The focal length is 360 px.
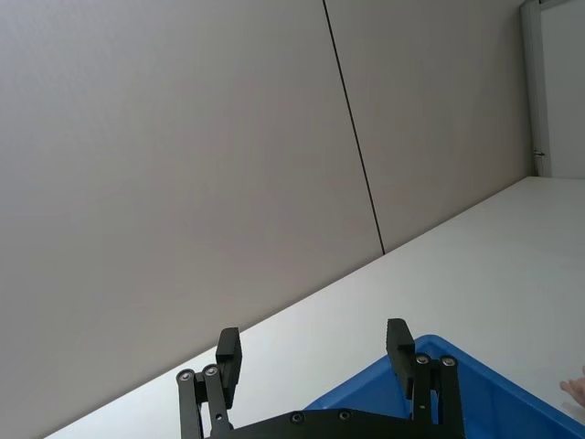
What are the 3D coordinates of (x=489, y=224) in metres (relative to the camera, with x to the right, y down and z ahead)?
(0.356, 0.019, 0.653)

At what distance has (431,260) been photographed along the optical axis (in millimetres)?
585

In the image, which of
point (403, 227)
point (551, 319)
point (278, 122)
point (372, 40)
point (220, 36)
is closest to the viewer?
point (551, 319)

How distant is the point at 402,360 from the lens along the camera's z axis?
0.15 m

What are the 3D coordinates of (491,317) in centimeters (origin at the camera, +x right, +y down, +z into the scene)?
(23.3, 12.3, 42.2)

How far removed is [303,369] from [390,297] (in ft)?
0.55

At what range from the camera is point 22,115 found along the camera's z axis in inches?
15.16

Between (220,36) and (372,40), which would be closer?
(220,36)

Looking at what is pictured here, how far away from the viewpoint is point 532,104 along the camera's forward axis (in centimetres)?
74.7

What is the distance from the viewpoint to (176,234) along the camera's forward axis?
0.48 m

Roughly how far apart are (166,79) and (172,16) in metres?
0.08

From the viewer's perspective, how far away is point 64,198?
0.41 m

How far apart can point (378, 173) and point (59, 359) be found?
20.83 inches

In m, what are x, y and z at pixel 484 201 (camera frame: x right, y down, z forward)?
(0.402, -0.026, 0.754)

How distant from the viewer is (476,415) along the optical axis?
293 mm

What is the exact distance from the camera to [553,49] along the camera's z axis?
677 mm

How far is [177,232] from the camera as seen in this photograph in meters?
0.48

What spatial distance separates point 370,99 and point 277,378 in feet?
1.45

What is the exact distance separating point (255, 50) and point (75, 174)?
281mm

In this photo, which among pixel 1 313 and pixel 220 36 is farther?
pixel 220 36

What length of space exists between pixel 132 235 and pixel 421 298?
0.39 meters

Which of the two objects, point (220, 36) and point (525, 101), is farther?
point (525, 101)

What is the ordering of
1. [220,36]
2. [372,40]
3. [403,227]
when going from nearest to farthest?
[220,36] → [372,40] → [403,227]
